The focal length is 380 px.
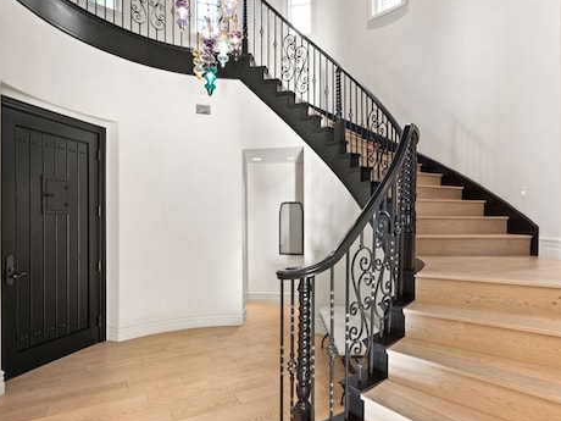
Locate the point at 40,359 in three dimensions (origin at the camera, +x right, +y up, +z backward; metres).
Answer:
(-2.34, -1.47, -3.86)

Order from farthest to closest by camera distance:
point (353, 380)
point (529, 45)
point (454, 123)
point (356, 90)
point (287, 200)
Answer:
point (287, 200), point (356, 90), point (454, 123), point (529, 45), point (353, 380)

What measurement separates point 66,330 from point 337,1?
6.10 meters

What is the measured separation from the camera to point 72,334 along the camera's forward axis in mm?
4249

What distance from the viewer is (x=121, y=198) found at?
4.69 m

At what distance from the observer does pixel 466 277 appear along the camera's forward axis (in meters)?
2.27

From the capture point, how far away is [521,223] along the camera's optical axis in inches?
147

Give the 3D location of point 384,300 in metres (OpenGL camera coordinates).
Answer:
(0.67, -0.58, -2.40)

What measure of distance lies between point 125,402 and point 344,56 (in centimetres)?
565

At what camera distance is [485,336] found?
196cm

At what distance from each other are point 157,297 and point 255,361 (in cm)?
173

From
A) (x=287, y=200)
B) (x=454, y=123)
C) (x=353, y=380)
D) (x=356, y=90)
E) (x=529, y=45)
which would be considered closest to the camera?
(x=353, y=380)

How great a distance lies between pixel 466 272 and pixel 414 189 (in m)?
0.67

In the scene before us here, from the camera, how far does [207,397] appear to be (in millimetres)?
3096

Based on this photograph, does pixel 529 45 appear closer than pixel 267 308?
Yes

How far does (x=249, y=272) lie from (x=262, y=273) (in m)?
0.26

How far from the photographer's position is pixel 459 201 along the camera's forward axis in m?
4.00

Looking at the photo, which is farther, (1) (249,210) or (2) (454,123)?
(1) (249,210)

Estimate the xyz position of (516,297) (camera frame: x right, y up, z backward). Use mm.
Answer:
(1340, -492, -2067)

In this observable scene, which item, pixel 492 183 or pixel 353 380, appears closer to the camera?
pixel 353 380

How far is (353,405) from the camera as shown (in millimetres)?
2093

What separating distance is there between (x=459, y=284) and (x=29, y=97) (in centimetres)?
402

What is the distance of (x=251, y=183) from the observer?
7.30 m
